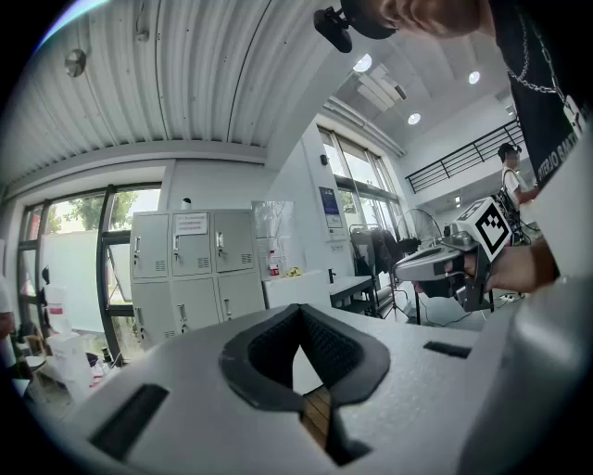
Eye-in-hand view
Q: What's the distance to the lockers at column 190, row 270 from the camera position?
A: 2.5ft
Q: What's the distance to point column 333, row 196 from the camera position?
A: 7.2ft
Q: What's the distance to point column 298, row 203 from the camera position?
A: 6.0ft
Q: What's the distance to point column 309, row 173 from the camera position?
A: 6.8ft
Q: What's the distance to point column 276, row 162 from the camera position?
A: 5.6ft
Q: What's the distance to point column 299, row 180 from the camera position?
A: 6.4ft
